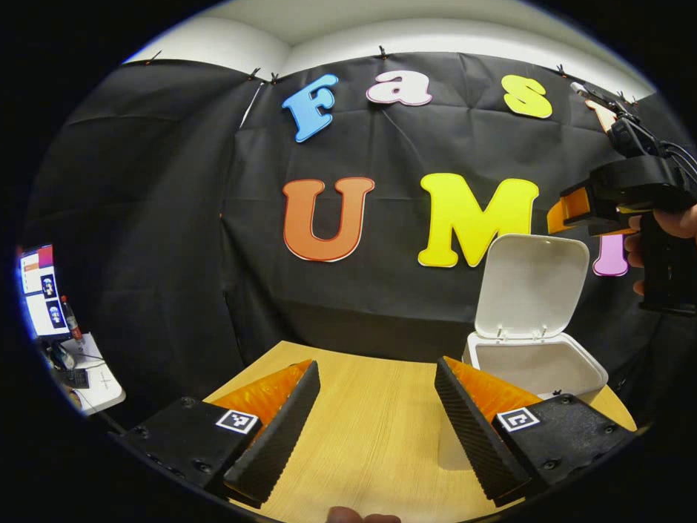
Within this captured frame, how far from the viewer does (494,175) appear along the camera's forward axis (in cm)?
52.5

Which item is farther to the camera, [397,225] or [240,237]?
[240,237]

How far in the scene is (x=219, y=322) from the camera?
0.828 meters

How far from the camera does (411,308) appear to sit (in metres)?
0.637

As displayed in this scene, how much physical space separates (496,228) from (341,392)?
2.065 ft

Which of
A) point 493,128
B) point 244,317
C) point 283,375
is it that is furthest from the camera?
point 244,317

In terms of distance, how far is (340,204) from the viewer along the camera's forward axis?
703 millimetres

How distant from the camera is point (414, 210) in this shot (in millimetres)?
618

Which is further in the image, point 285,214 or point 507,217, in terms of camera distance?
point 285,214

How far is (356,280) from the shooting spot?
0.687 metres

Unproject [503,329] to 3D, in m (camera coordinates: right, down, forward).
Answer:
(0.239, 0.122, 0.301)

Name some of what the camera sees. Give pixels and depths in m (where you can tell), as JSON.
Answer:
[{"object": "bare wooden table", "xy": [372, 433], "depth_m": 0.359}, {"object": "bin", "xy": [537, 366]}, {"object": "monitor", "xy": [43, 292]}, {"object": "small side desk", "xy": [93, 376]}]

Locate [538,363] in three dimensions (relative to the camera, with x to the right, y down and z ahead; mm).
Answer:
(325, 207, 278)

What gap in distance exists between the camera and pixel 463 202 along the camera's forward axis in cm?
56.1

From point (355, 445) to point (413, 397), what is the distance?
0.209m

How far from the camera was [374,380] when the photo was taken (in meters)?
0.550

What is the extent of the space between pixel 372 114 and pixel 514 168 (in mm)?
491

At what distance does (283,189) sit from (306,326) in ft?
1.723
